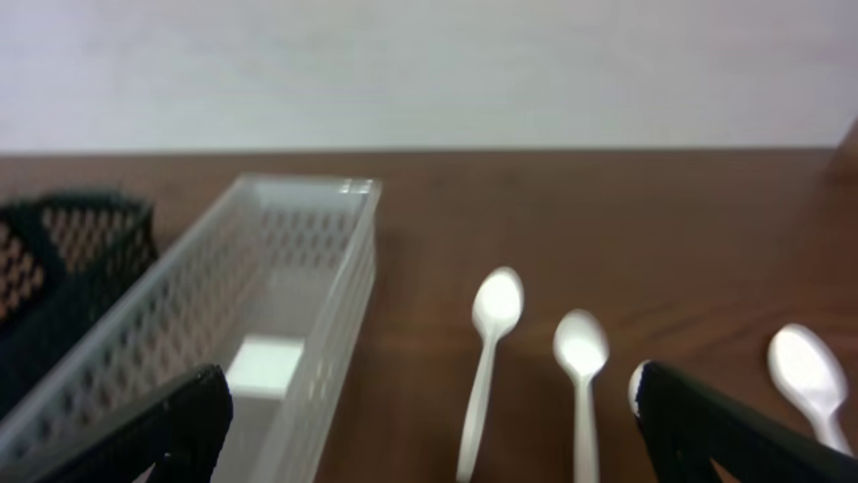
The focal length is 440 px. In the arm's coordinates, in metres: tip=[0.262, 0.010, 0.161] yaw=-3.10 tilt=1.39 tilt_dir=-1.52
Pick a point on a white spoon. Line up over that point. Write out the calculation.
White spoon: pixel (806, 369)
Where the gripper would land: below the image
Error right in the image: about 0.260 m
Error up in the image: about 0.139 m
Image right, in the arm's axes = (cos(yaw), sin(yaw)) = (cos(-3.10), sin(-3.10)) = (-0.999, -0.042)
Image up, in the arm's axes = (-sin(yaw), cos(yaw)) = (0.042, -0.999)
Move = error right * image right + error up * image up = 0.260 * (-0.999, -0.042) + 0.139 * (0.042, -0.999) = (-0.254, -0.150) m
Goal = tip + move = (0.262, 0.010) + (-0.254, -0.150) = (0.008, -0.140) m
Distance to move = sqrt((-0.254)^2 + (-0.150)^2) = 0.295 m
Already lined up (within 0.02 m)? 0.295 >= 0.02, so no
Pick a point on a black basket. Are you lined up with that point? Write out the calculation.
Black basket: pixel (73, 281)
Where the gripper would land: below the image
Error right in the image: about -0.221 m
Error up in the image: about 0.145 m
Image right, in the arm's axes = (cos(yaw), sin(yaw)) = (cos(-3.10), sin(-3.10)) = (-0.999, -0.042)
Image up, in the arm's axes = (-sin(yaw), cos(yaw)) = (0.042, -0.999)
Move = error right * image right + error up * image up = -0.221 * (-0.999, -0.042) + 0.145 * (0.042, -0.999) = (0.227, -0.136) m
Goal = tip + move = (0.262, 0.010) + (0.227, -0.136) = (0.489, -0.126) m
Distance to move = sqrt(0.227^2 + (-0.136)^2) = 0.265 m
Lined up (within 0.02 m)? 0.265 >= 0.02, so no
